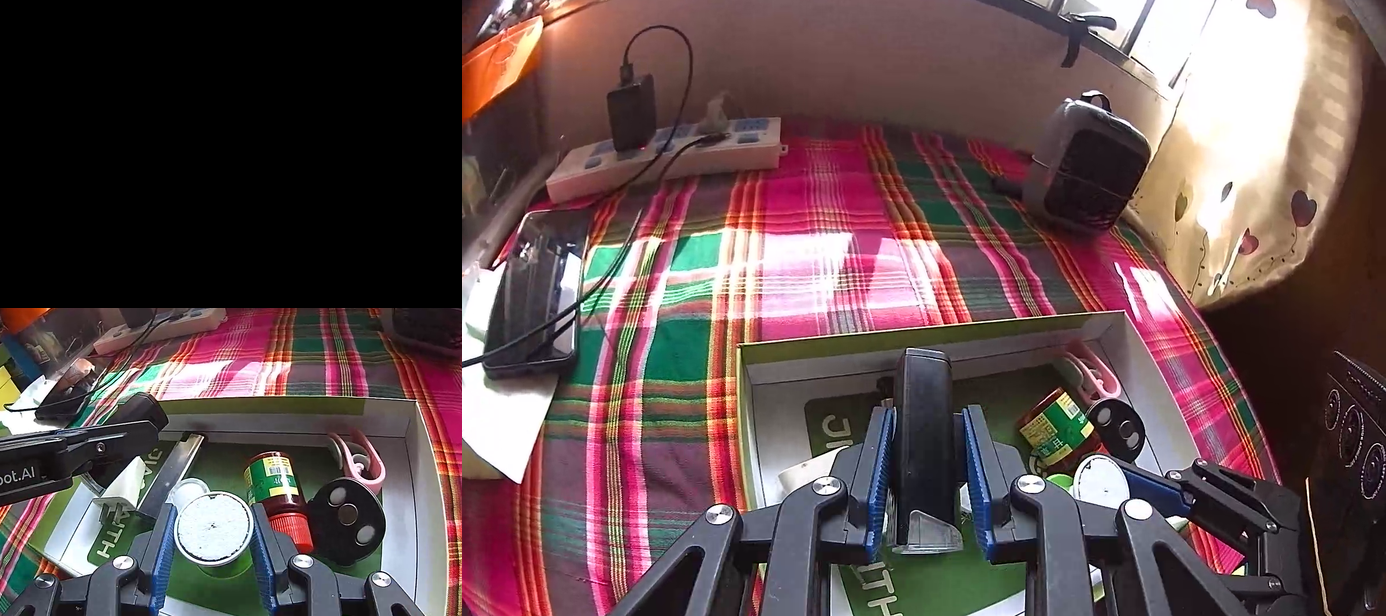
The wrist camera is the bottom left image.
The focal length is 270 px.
The physical width of the green round container near 214,529 comes out to 3.4 cm.
Comparing how far the pink clip near 352,468 and the black disc near 346,522 are from the camera, the farther is the pink clip.
Between the metal lighter near 174,475 and the red-capped bottle near 275,493, the more distant from the lens is the metal lighter.
